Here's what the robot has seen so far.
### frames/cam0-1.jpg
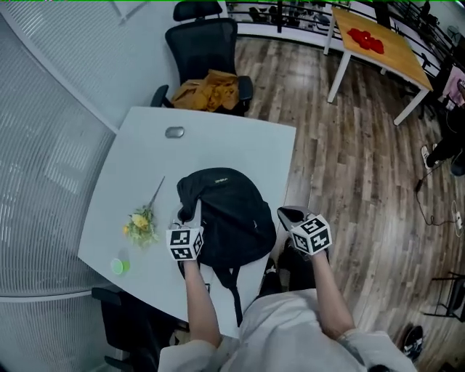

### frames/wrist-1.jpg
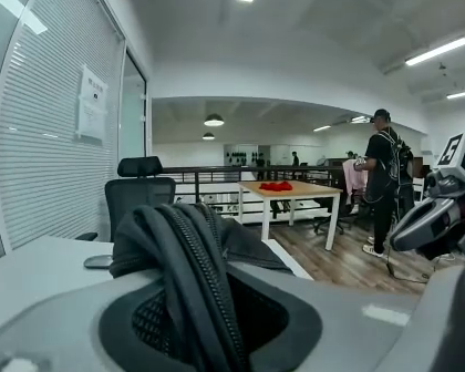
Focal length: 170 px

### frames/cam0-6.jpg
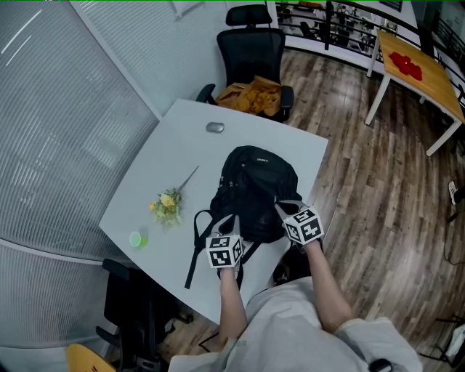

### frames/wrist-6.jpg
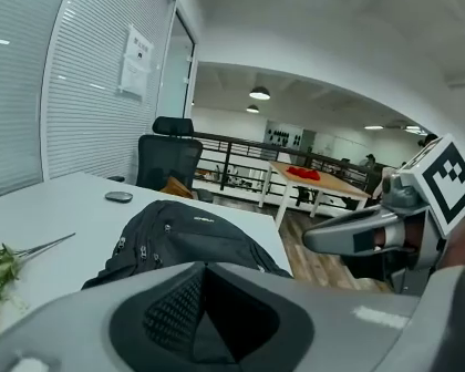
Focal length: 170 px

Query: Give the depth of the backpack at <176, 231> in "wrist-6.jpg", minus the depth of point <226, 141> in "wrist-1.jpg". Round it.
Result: -3.9 metres
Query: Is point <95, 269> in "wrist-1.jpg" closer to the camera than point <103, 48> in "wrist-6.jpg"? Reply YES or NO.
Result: YES
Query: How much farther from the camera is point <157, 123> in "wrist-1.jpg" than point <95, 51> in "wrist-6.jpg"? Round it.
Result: 3.3 metres
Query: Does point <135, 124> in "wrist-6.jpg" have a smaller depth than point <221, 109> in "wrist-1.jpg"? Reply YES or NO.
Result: YES
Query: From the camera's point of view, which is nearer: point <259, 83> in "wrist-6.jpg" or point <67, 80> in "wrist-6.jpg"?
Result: point <67, 80> in "wrist-6.jpg"
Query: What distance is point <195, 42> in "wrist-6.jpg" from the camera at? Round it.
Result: around 2.0 metres
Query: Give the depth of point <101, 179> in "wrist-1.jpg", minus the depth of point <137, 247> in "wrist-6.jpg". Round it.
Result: 0.8 metres
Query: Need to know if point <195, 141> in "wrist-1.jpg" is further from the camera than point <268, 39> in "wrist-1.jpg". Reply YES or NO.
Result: YES
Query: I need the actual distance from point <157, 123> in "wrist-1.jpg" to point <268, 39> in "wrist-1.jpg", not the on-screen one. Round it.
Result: around 3.1 metres
